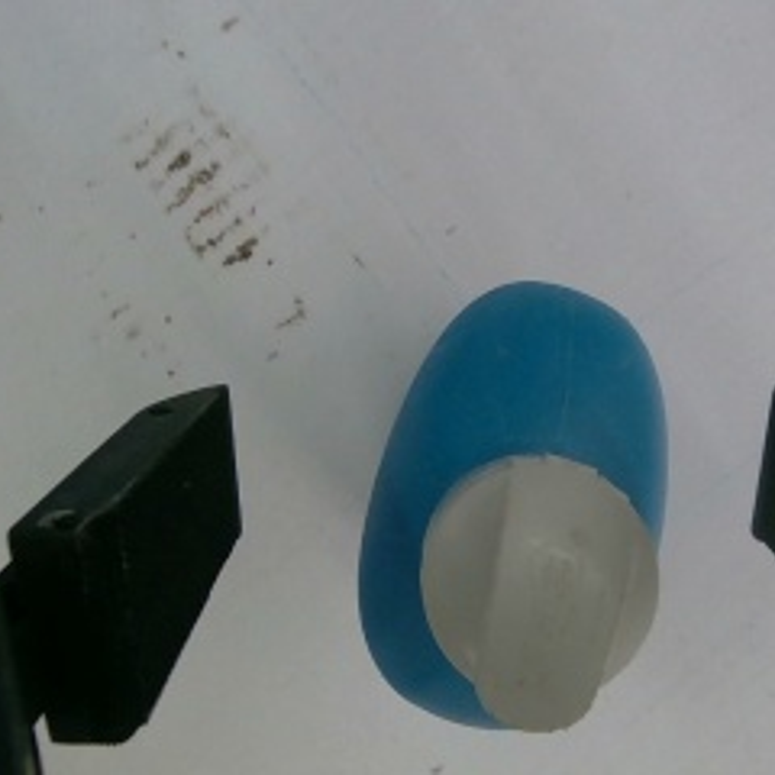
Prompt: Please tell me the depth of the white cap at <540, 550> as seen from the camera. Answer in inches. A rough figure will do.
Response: The white cap at <540, 550> sits about 4 in away.

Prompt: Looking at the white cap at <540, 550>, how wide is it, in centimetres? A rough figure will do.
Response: Somewhere near 3 cm.

